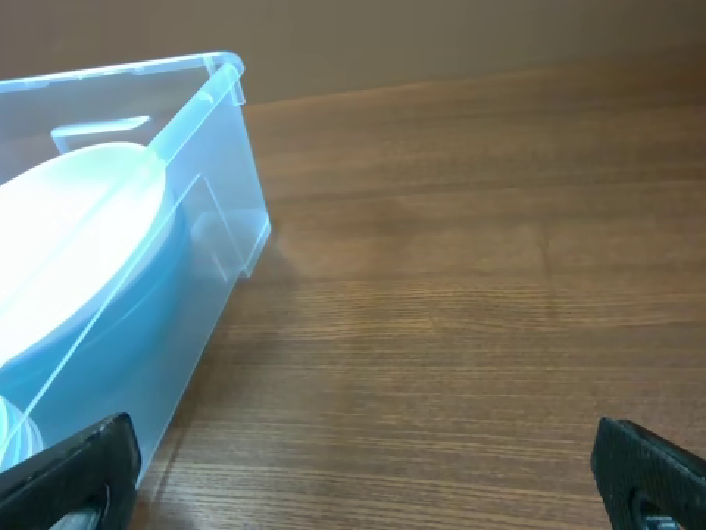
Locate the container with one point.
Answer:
(87,234)

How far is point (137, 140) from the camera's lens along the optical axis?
382 millimetres

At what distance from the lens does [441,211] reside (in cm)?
37.8

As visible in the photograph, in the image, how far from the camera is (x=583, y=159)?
393 mm

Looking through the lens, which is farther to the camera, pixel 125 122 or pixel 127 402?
pixel 125 122

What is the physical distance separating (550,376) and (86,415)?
23.8 centimetres

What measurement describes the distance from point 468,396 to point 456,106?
0.35 metres

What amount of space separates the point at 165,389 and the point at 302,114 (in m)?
0.38

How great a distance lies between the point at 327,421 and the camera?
0.26 m

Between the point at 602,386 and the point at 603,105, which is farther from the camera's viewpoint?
the point at 603,105

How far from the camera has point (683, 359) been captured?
244mm

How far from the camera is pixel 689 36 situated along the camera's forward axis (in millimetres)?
507

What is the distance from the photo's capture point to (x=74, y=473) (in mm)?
77

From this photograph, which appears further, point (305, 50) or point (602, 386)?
point (305, 50)

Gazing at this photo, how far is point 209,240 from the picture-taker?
12.31 inches

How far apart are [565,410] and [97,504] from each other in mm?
219

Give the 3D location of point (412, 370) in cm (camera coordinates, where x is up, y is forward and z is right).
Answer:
(-6.1, 27.4, 3.5)

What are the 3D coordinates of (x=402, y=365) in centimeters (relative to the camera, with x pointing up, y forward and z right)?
(-5.9, 27.8, 2.9)
